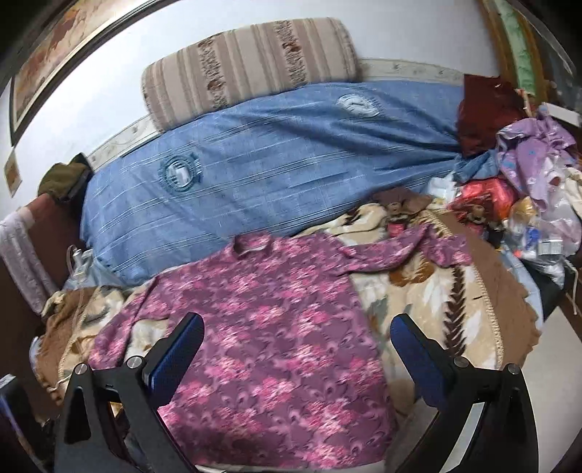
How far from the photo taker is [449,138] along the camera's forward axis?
54.4cm

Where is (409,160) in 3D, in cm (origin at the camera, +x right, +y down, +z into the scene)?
(34.3, -26.3, 56.9)

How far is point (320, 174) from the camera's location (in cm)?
57.7

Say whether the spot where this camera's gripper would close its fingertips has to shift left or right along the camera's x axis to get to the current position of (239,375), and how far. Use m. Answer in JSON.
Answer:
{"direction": "left", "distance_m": 0.090}

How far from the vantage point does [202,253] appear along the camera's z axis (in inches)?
25.00

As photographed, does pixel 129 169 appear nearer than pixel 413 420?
No

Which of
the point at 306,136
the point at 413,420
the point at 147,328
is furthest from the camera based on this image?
the point at 306,136

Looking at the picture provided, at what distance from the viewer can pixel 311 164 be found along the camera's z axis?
22.51 inches

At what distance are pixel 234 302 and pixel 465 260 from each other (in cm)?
49.9

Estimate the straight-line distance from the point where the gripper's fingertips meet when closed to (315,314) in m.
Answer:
0.246

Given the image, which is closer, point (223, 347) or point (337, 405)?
point (337, 405)

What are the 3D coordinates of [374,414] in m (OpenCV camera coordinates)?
(0.113, 0.235, 0.238)

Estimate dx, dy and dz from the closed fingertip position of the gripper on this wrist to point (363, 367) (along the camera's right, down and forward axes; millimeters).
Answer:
(102, 141, 161)

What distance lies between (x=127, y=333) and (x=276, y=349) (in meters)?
0.404

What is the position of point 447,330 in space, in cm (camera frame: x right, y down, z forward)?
(26.4, 14.1, 30.2)

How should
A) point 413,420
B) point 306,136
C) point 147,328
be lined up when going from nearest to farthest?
point 413,420 < point 147,328 < point 306,136

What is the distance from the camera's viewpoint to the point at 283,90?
0.574 meters

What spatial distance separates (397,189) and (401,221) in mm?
104

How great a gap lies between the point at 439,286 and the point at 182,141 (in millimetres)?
755

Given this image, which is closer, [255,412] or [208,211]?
[255,412]

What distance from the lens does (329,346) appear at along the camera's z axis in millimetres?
321

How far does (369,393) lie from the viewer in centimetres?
26.2

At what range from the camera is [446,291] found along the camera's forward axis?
0.349 m

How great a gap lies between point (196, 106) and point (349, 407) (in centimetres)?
85.3

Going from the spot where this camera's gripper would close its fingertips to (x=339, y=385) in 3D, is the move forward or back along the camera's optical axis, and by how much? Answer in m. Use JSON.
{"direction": "forward", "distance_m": 0.150}

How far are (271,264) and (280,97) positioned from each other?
477 millimetres

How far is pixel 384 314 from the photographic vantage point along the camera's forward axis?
1.212 feet
